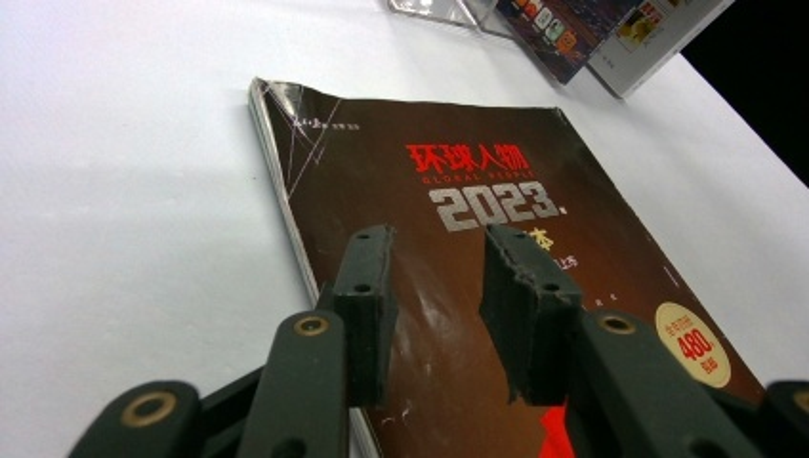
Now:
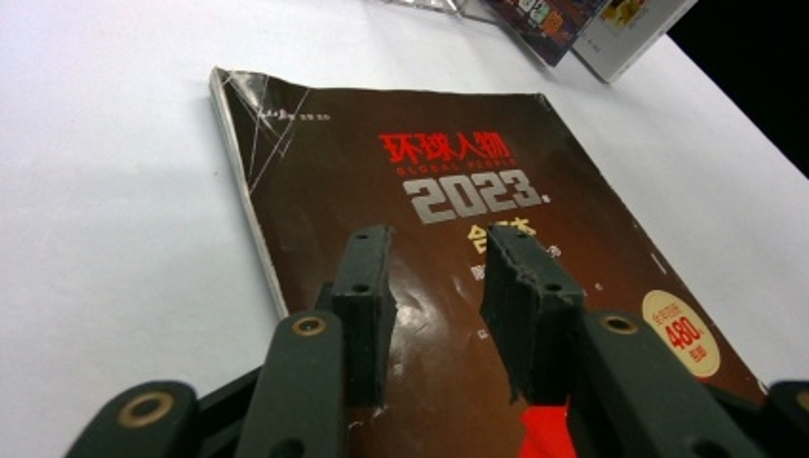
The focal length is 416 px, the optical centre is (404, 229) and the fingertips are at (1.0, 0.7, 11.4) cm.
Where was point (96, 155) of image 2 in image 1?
[146, 158]
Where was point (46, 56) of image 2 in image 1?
[99, 63]
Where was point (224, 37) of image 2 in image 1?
[260, 48]
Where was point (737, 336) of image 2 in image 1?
[747, 350]
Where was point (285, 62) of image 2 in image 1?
[317, 72]
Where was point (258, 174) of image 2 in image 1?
[295, 180]
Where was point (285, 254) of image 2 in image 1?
[321, 257]
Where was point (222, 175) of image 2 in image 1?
[261, 180]
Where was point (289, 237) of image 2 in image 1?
[324, 241]
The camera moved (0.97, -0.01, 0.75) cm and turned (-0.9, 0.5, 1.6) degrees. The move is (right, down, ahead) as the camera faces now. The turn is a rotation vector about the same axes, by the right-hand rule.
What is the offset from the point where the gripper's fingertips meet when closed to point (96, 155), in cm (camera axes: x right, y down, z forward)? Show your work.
Match in image 1: (146, 158)
Lens distortion: small
Corrected for the turn = (146, 158) rotated by (0.9, -0.5, -1.6) degrees = (138, 158)
Parallax in x = 138 − 96 = 42 px
Pixels from centre = 138 − 404 = -266 px
Depth = (focal length × move right − pixels from centre × move ahead) / parallax = (416 × 0.97 − (-266) × 0.75) / 42 = (403.52 − (-199.5)) / 42 = 603.02 / 42 = 14.4 cm
Right of the camera = (x − centre x) × depth / focal length = (96 − 404) × 14.4 / 416 = -10.7 cm
Down from the camera = (y − centre y) × depth / focal length = (155 − 229) × 14.4 / 416 = -2.6 cm
From the fingertips = (right, down, depth) − fingertips = (-10.7, -2.6, 14.4) − (1.0, 0.7, 11.4) = (-11.7, -3.3, 3.0) cm
Would closing now pinch that exact spot? no
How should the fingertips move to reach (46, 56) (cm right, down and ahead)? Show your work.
Match in image 1: (99, 63)
Lens distortion: small
Corrected for the turn = (99, 63) rotated by (0.9, -0.5, -1.6) degrees = (87, 63)
Parallax in x = 87 − 46 = 41 px
Pixels from centre = 87 − 404 = -317 px
Depth = (focal length × move right − pixels from centre × move ahead) / parallax = (416 × 0.97 − (-317) × 0.75) / 41 = (403.52 − (-237.75)) / 41 = 641.27 / 41 = 15.6 cm
Right of the camera ≈ -13.6 cm
Down from the camera ≈ -6.6 cm
From the fingertips = (right, down, depth) − fingertips = (-13.6, -6.6, 15.6) − (1.0, 0.7, 11.4) = (-14.6, -7.3, 4.2) cm
Would closing now pinch that exact spot? no
